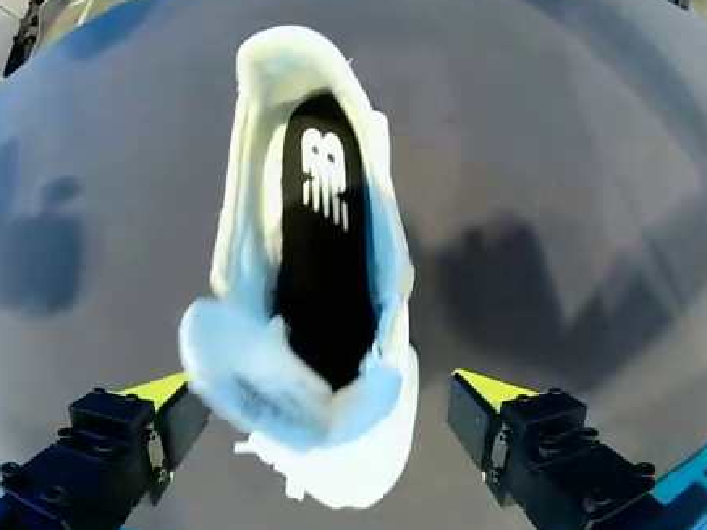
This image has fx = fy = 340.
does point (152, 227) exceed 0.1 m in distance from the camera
Yes
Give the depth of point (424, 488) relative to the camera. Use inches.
9.5
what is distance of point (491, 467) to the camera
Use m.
0.078
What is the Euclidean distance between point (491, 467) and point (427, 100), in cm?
23.6
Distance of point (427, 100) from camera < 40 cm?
Yes
